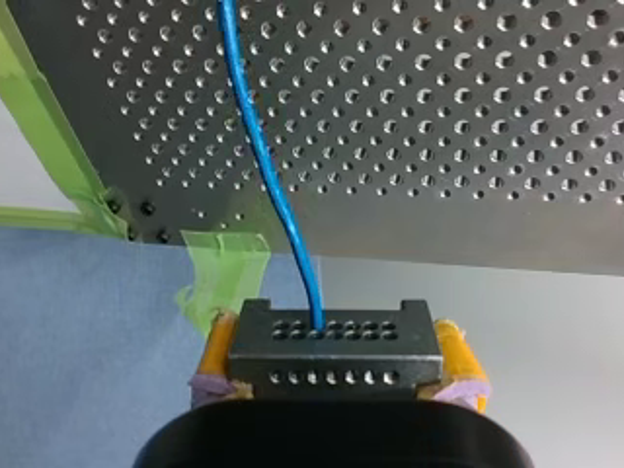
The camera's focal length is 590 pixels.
Camera-to-point column 611, row 63 range? (Unit: inches)
Answer:
It's 11.0 in away.
Camera-to-point column 190, row 164 range? (Unit: inches)
Answer:
It's 15.6 in away.
Camera-to-tabletop located at column 519, row 117 range? (Unit: inches)
Answer:
It's 12.3 in away.
Camera-to-point column 550, row 348 range? (Unit: inches)
Answer:
It's 26.0 in away.
Camera-to-point column 197, row 141 range? (Unit: inches)
Answer:
It's 15.0 in away.
Camera-to-point column 593, row 135 range? (Unit: inches)
Answer:
It's 12.2 in away.
